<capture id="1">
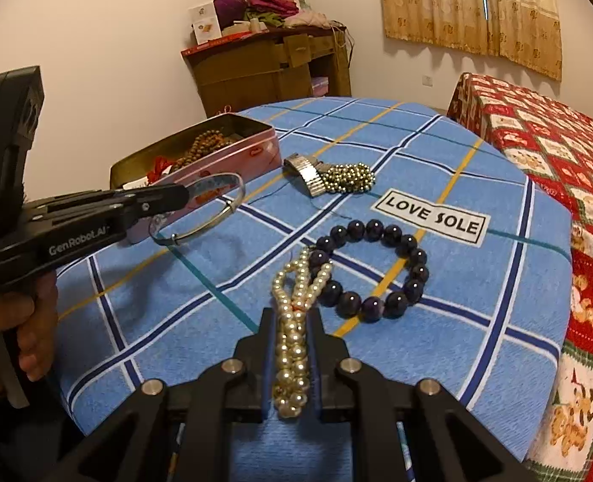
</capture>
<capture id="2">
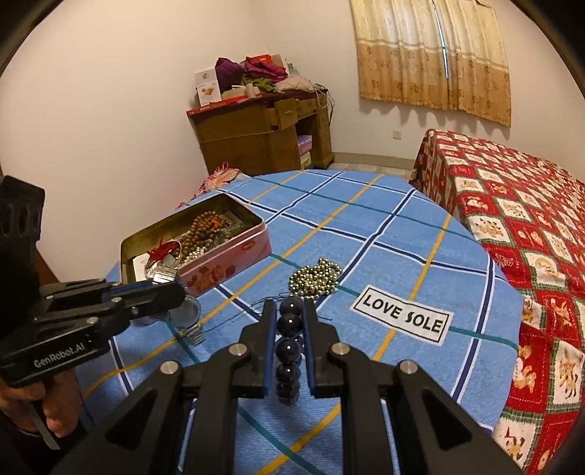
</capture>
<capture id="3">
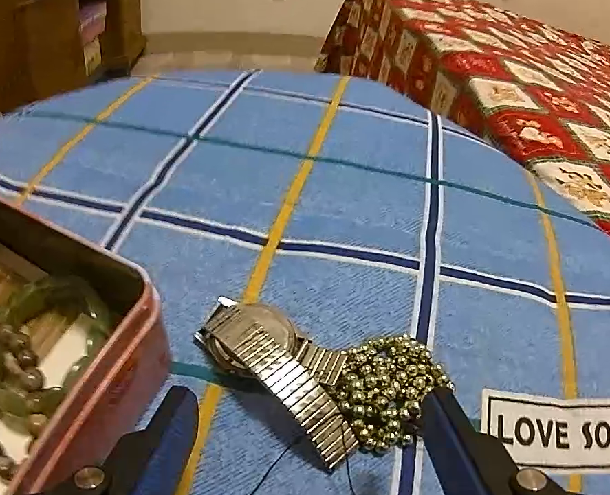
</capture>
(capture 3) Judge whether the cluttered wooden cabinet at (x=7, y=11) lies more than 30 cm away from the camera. Yep
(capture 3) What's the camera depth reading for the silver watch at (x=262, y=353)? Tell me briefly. The silver watch at (x=262, y=353) sits about 15.3 cm away.
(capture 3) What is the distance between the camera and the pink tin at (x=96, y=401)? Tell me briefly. Around 10.8 cm.
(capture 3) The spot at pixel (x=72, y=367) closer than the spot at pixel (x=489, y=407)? Yep
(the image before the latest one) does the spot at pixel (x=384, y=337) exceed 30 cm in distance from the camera Nope
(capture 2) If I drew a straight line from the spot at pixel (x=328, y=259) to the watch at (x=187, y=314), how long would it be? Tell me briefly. Best guess: 16.9 cm.
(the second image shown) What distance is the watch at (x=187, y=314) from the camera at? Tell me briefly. Somewhere near 16.1 cm.
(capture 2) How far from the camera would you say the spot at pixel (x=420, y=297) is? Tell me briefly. 18.9 cm.
